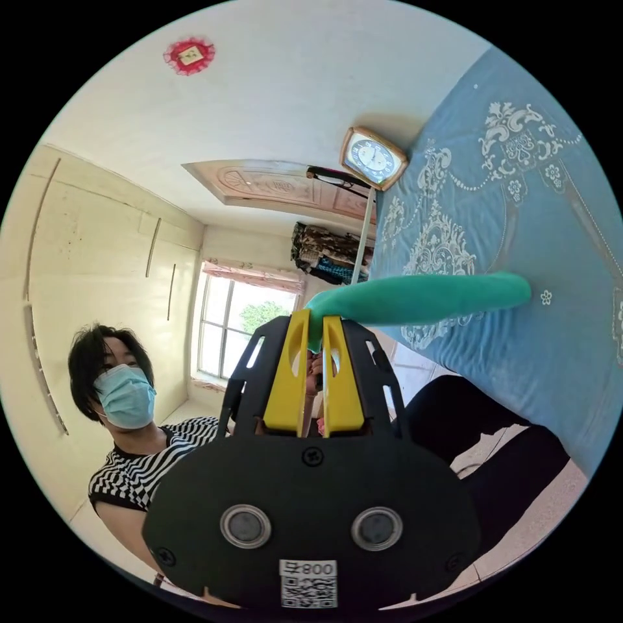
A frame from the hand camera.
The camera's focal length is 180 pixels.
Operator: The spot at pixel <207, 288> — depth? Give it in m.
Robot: 3.739
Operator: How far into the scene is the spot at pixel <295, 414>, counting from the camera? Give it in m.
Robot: 0.062
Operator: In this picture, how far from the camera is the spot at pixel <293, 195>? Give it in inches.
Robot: 76.8
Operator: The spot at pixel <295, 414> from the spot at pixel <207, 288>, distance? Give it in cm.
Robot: 445.9
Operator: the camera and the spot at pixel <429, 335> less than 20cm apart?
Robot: No
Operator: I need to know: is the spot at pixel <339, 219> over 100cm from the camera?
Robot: Yes
